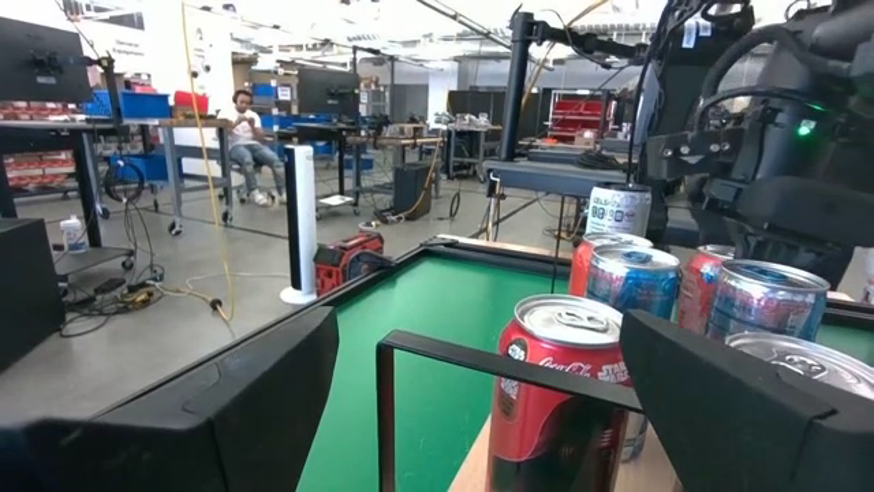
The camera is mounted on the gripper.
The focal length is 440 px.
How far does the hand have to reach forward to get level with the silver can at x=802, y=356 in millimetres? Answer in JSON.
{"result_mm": 60}
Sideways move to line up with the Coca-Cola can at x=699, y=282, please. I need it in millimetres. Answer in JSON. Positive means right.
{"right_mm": 144}
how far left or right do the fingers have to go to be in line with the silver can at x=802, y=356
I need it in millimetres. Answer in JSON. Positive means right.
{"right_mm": 140}
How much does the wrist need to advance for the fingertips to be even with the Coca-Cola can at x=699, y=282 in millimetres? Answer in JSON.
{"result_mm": 144}
